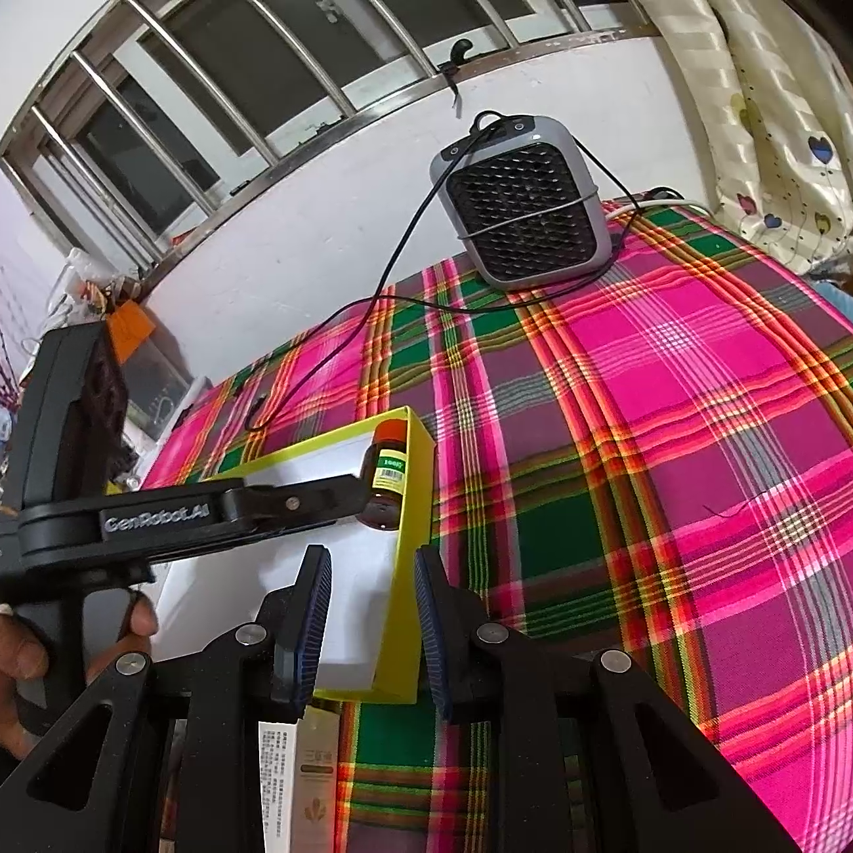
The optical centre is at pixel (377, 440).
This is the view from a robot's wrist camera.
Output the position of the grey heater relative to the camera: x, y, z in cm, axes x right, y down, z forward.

[10.6, -17.8, 24.0]

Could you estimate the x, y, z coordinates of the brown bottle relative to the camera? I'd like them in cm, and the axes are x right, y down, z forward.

[0.4, 1.0, 19.8]

